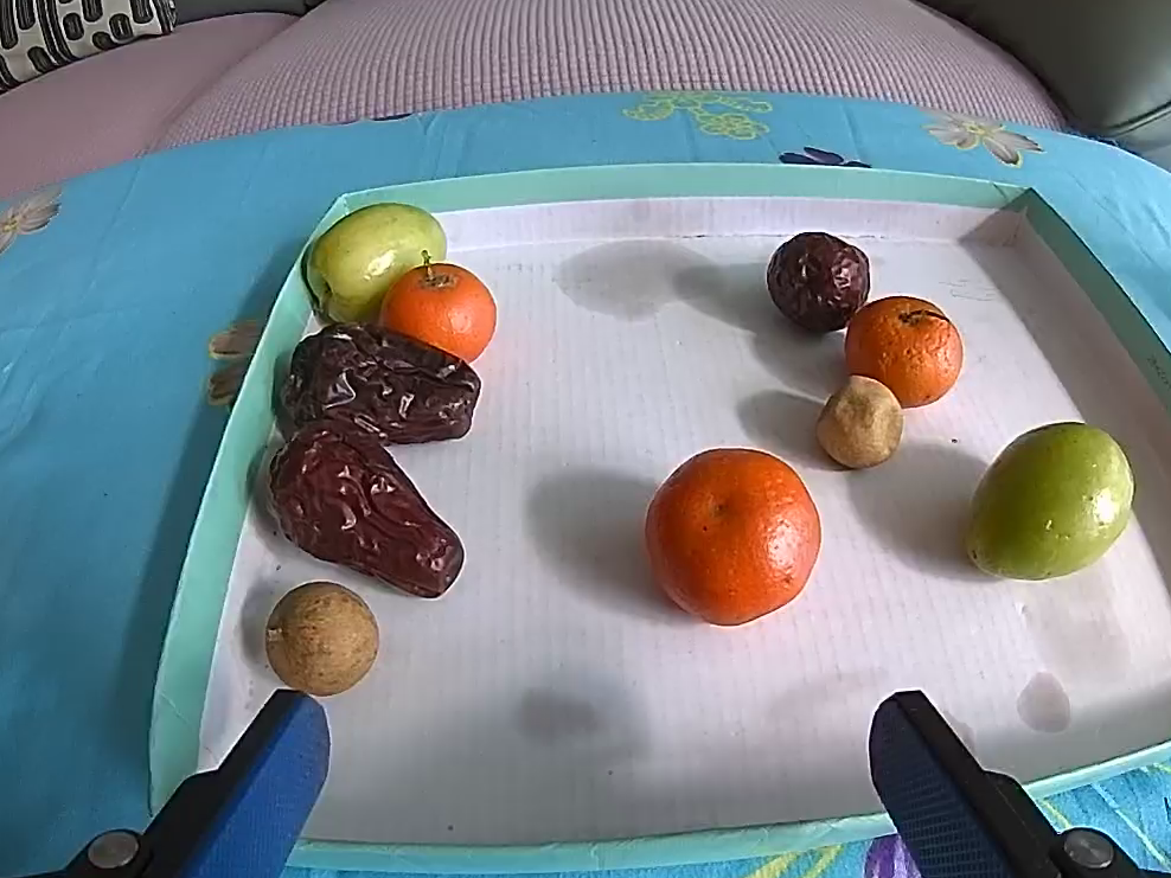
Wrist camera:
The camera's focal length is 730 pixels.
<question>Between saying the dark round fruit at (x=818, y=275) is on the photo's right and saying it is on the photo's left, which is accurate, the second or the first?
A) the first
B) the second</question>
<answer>A</answer>
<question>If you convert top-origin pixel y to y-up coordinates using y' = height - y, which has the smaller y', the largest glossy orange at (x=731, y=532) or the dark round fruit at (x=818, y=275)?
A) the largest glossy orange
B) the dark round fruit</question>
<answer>A</answer>
